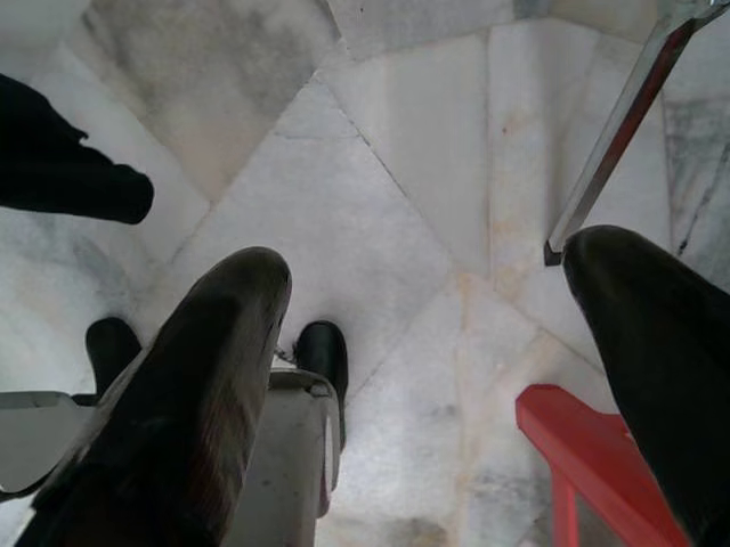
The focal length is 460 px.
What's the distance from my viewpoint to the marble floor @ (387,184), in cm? 63.0
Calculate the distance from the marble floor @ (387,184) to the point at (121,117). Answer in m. 0.379
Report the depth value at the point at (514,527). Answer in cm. 64.9
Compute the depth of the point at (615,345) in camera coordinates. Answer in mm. 82
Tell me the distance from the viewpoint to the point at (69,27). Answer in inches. 24.7
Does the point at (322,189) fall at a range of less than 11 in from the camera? no
